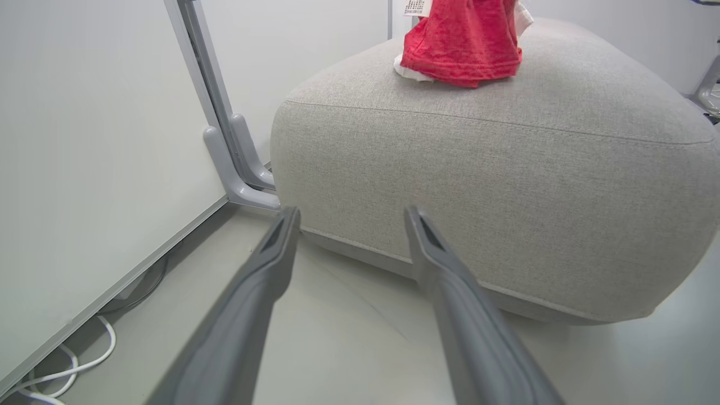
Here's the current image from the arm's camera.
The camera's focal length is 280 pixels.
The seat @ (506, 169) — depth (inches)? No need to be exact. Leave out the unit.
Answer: 11
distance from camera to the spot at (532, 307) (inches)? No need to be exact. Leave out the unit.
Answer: 14
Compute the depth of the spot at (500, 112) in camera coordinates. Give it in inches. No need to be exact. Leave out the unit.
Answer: 11
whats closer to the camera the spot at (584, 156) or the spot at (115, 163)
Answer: spot at (584, 156)
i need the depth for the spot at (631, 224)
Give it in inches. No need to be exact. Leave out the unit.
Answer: 10
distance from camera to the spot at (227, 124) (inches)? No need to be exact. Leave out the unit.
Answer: 25
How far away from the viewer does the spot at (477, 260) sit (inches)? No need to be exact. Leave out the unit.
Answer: 14
